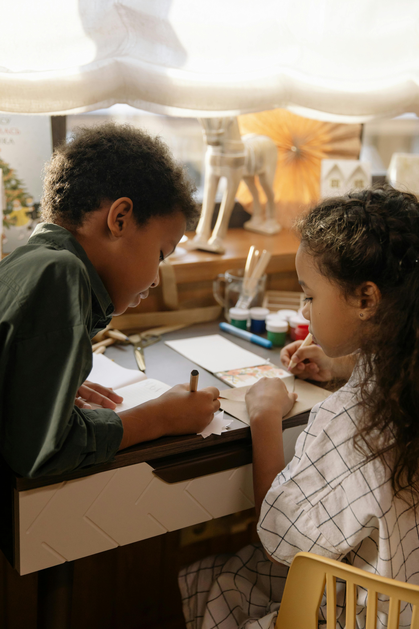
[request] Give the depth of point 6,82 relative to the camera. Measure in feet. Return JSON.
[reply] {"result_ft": 4.6}
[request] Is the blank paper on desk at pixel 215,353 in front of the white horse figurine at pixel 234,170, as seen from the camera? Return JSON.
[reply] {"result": true}
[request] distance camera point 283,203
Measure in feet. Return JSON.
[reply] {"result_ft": 6.9}
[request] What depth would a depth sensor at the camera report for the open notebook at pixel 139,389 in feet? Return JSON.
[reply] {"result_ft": 4.6}
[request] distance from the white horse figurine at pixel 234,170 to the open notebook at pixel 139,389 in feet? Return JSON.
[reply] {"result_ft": 2.1}
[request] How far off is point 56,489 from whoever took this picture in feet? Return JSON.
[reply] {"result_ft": 3.9}
